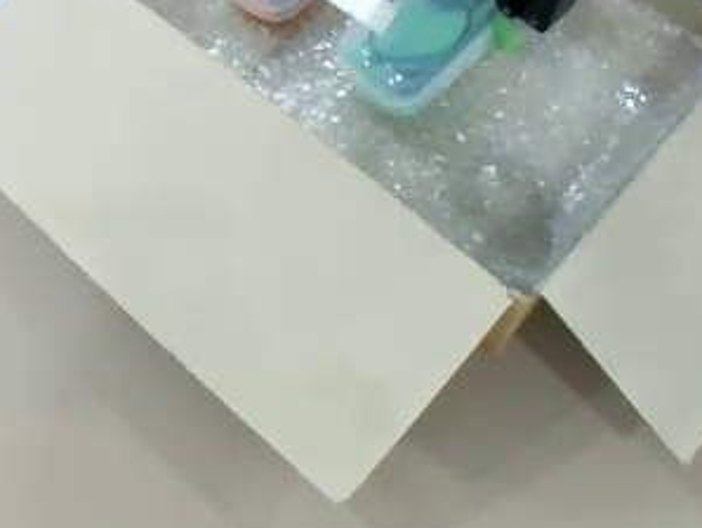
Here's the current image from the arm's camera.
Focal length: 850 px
[request] The point at (528, 380) vs the point at (328, 154), which is nearer the lens?
[reply] The point at (328, 154)
[request] Compute the norm of the vector from the point at (371, 41) to the point at (144, 491). Report lengths in cm.
[reply] 28.1 centimetres
[request] At what distance from the camera does the point at (371, 41) appear in cm?
[reply] 47.3 centimetres
[request] Which one is less deep in the scene, the point at (371, 375) or the point at (144, 491)?
[reply] The point at (371, 375)
[request] What depth does the camera see the point at (625, 439) at in cm?
[reply] 44.8 centimetres
[request] Give me the range from the camera to the point at (64, 489). Report lengths in cm.
[reply] 45.0 centimetres
[request] So how far is the point at (328, 154) from the point at (528, 380) in cm?
[reply] 17.1 centimetres
